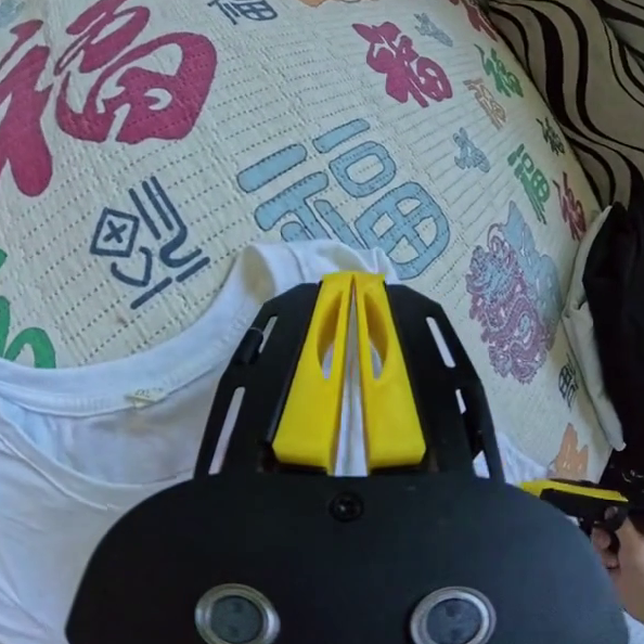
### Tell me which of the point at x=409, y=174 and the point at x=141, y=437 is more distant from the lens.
point at x=409, y=174

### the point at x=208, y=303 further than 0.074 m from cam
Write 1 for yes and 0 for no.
1

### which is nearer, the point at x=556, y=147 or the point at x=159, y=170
point at x=159, y=170

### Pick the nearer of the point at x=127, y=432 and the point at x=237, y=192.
point at x=127, y=432

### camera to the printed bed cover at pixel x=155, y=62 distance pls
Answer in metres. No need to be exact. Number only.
0.15

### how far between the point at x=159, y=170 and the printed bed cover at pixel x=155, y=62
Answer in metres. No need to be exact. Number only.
0.10

